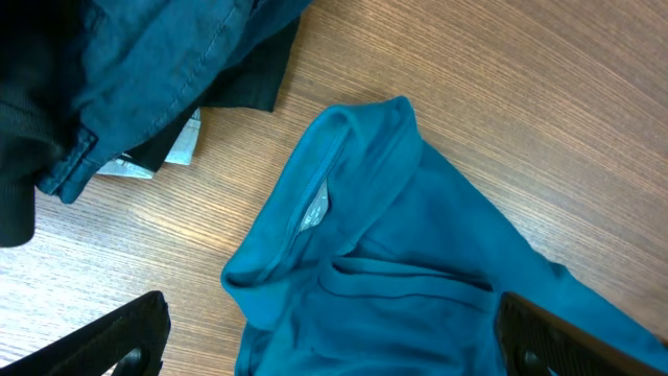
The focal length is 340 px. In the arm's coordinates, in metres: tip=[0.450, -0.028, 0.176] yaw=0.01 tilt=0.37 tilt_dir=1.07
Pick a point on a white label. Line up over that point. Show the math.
White label: at (314, 208)
Going straight down, the gripper lands at: (292, 202)
Offset right in the image ~ 0.018 m
Offset up in the image ~ -0.005 m
Image right, in the arm's axes = (cos(yaw), sin(yaw)) = (cos(0.01), sin(0.01)) = (1.000, 0.010)
Image up, in the arm's axes = (-sin(yaw), cos(yaw)) = (-0.010, 1.000)
Move = offset right * image right + offset up * image up = 0.018 * (1.000, 0.010) + (-0.005) * (-0.010, 1.000) = (0.018, -0.005) m
New position = tip + move = (0.450, -0.028) + (0.018, -0.005) = (0.468, -0.033) m
Distance to move = sqrt(0.018**2 + (-0.005)**2) = 0.019 m
Already lined up (within 0.02 m)? 0.019 < 0.02, so yes
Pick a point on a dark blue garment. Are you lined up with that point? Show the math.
Dark blue garment: at (157, 63)
Going straight down, the gripper lands at: (292, 202)
Offset right in the image ~ -0.073 m
Offset up in the image ~ 0.086 m
Image right, in the arm's axes = (cos(yaw), sin(yaw)) = (cos(0.01), sin(0.01)) = (1.000, 0.010)
Image up, in the arm's axes = (-sin(yaw), cos(yaw)) = (-0.010, 1.000)
Move = offset right * image right + offset up * image up = -0.073 * (1.000, 0.010) + 0.086 * (-0.010, 1.000) = (-0.074, 0.085) m
New position = tip + move = (0.450, -0.028) + (-0.074, 0.085) = (0.376, 0.057) m
Distance to move = sqrt((-0.074)**2 + 0.085**2) = 0.113 m
Lined up (within 0.02 m)? 0.113 >= 0.02, so no
